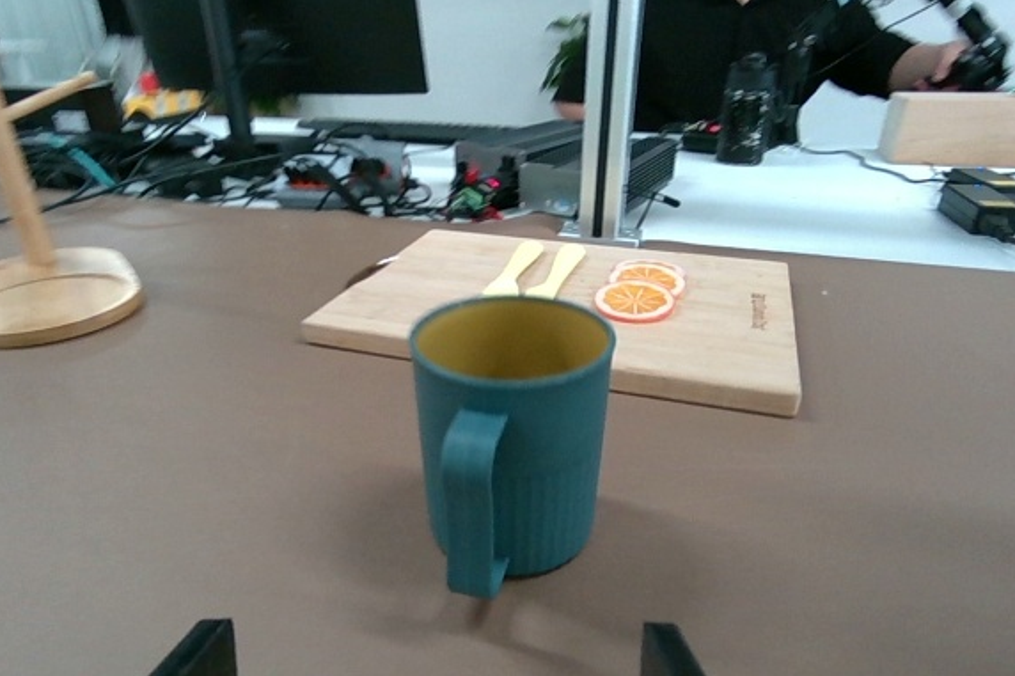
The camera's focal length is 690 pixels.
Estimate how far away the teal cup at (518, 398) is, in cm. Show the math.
Actual size ≈ 12.0 cm
Opposite edges: (507, 296), (537, 573)
Apparent size = √((537 - 507)² + (573 - 296)²) = 279 px
Depth = focal length · actual size / apparent size = 690 · 12.0 / 279 = 29.7 cm
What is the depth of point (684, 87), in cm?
127.9
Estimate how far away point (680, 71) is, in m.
1.272
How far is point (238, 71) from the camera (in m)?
0.995
